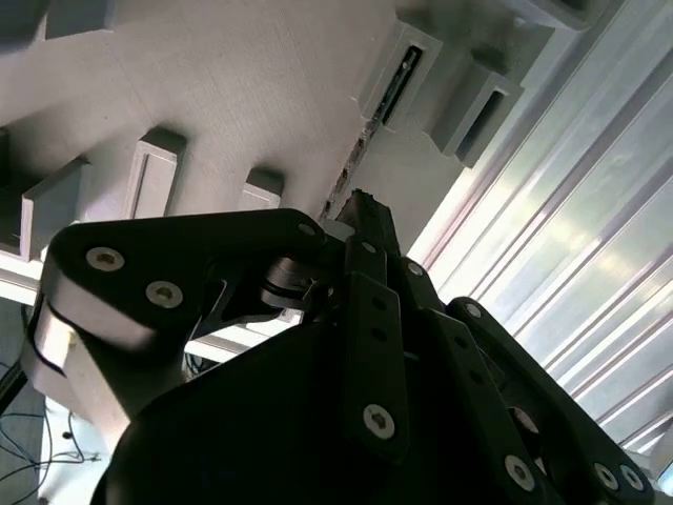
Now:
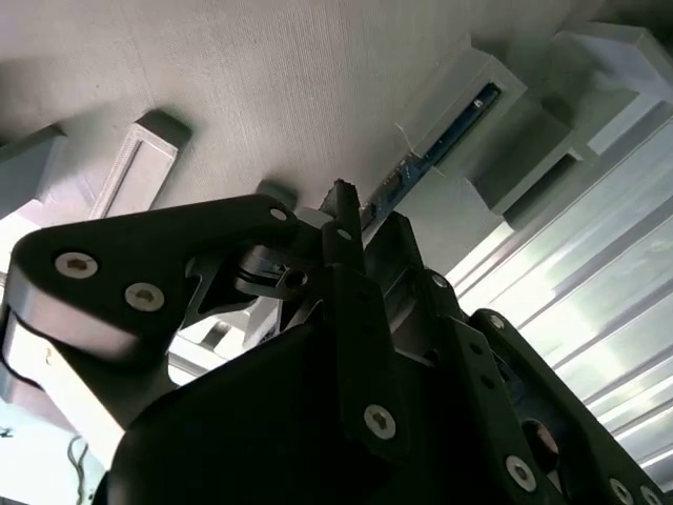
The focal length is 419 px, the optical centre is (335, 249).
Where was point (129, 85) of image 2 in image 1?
[130, 111]
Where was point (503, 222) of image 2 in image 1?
[468, 165]
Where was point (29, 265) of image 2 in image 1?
on the gripper
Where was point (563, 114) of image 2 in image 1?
[493, 59]
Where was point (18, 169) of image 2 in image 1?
[59, 196]
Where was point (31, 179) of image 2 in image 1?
[69, 204]
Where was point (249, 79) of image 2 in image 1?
[222, 86]
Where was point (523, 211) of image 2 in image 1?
[471, 149]
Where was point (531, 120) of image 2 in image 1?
[466, 69]
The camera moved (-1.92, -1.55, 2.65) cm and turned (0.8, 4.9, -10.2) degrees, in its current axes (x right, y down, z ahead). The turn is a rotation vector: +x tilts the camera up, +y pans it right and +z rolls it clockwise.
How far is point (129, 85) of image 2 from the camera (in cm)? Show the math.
Same point in image 1: (130, 111)
Lens distortion: small
With the camera's turn undone = (130, 111) rotated by (-0.8, -4.9, 10.2) degrees = (114, 73)
Disparity in x = 114 - 129 = -15 px
Pixels from centre = 114 - 335 = -221 px
Depth = (focal length * move right - pixels from centre * move ahead) / disparity = (419 * (-1.92) - (-221) * 2.65) / (-15) = (-804.48 - (-585.65)) / (-15) = -218.83 / (-15) = 14.6 cm
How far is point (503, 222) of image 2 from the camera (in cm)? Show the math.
Same point in image 1: (468, 165)
Lens distortion: small
With the camera's turn undone = (468, 165) rotated by (-0.8, -4.9, 10.2) degrees = (441, 194)
Disparity in x = 441 - 503 = -62 px
Pixels from centre = 441 - 335 = 106 px
Depth = (focal length * move right - pixels from centre * move ahead) / disparity = (419 * (-1.92) - 106 * 2.65) / (-62) = (-804.48 - 280.9) / (-62) = -1085.38 / (-62) = 17.5 cm
